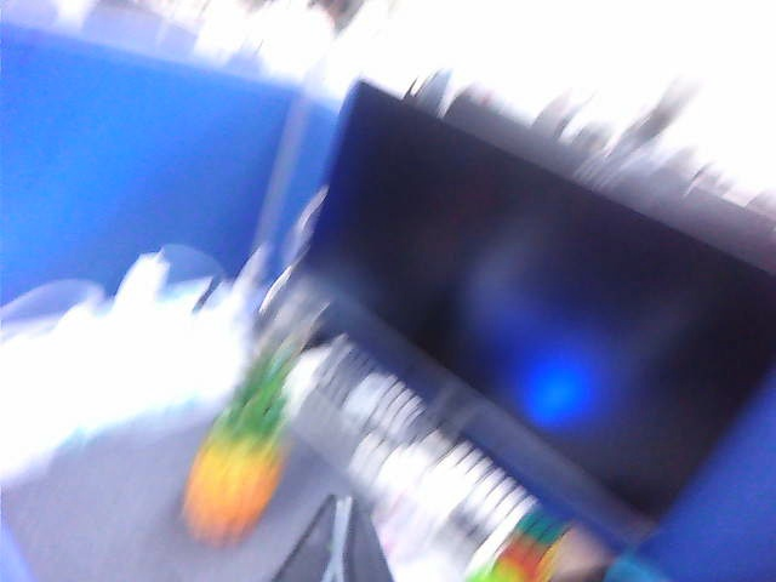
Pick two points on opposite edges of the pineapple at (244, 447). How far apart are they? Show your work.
True size ≈ 9.5 cm
Opposite edges: (210, 430), (281, 466)
Size in the image = √((281 − 210)² + (466 − 430)²) = 80 px
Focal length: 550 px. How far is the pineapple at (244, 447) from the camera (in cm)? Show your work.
Depth = focal length × true size / size in the image = 550 × 9.5 / 80 = 65.3 cm
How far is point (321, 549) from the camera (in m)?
0.080
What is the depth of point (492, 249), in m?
0.692
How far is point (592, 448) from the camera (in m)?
0.671
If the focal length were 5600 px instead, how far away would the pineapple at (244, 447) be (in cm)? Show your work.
Depth = focal length × true size / size in the image = 5600 × 9.5 / 80 = 665.0 cm
